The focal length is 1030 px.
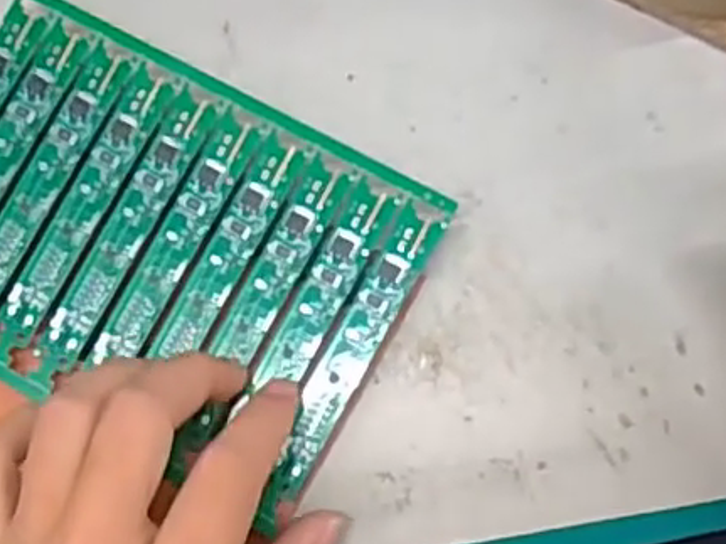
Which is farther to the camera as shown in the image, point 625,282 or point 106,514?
point 625,282

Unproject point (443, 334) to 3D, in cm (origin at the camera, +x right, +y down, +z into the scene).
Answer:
(2.6, 2.1, 34.1)

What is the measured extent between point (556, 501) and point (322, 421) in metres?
0.079

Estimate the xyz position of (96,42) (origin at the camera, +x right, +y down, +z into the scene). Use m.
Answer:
(-0.090, -0.077, 0.347)

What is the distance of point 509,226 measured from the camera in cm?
34.8

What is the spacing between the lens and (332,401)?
325mm

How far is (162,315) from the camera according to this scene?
13.02 inches

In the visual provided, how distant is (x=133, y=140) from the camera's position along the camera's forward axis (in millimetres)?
341

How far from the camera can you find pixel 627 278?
0.344 meters

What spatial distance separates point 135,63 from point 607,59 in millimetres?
158

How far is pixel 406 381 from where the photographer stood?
1.109ft

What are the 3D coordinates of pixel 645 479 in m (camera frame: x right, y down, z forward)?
(0.089, 0.065, 0.329)

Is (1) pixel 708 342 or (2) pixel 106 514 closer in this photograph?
(2) pixel 106 514

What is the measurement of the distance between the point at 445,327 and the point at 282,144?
8.1 centimetres

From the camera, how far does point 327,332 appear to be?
1.078 feet

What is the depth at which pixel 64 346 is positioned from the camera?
1.078 feet

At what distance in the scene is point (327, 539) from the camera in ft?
1.032

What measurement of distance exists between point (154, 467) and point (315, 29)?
0.170m

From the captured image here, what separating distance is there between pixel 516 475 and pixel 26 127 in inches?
7.81
